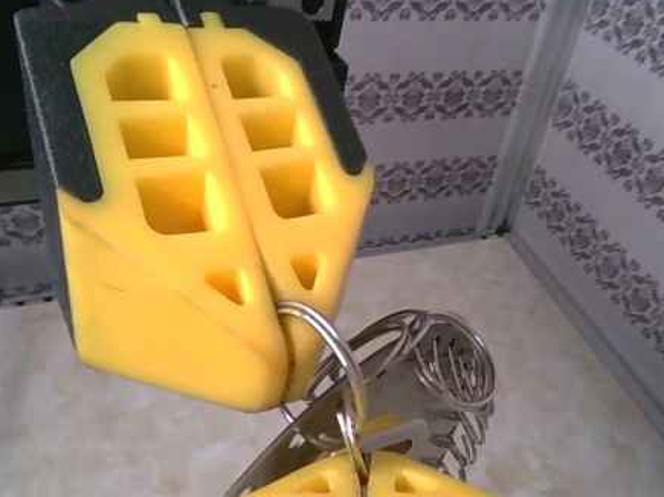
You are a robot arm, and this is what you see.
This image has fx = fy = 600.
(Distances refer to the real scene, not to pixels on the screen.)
Input: Quick check: how far is point 657,445 from point 444,67?
Output: Roughly 20.2 inches
Input: Is it point 141,220 or point 3,73 that's farther from the camera?
Output: Point 3,73
Input: Given 2.1 inches, is point 315,366 nearer the camera than that? Return a boolean.
Output: False
Input: From this vantage point, how far off is point 444,67?
Output: Roughly 30.2 inches
